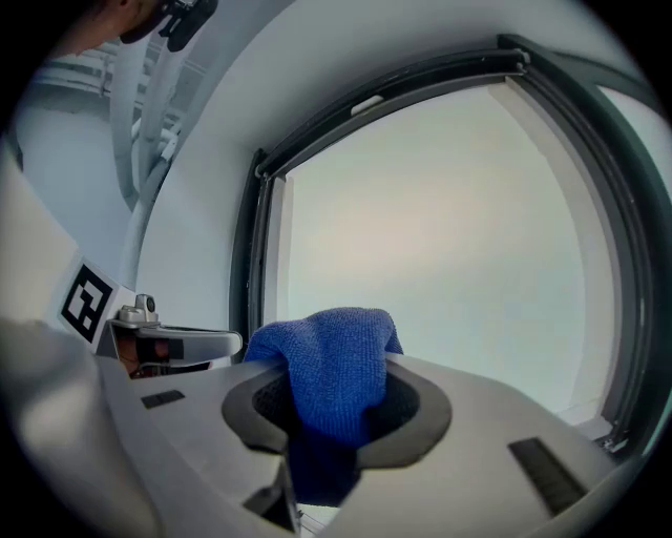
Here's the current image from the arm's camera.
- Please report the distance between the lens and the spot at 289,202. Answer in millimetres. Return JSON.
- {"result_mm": 498}
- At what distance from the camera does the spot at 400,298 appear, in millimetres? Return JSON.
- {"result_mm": 264}
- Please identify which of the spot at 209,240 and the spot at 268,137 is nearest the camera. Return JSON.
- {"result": "spot at 209,240"}
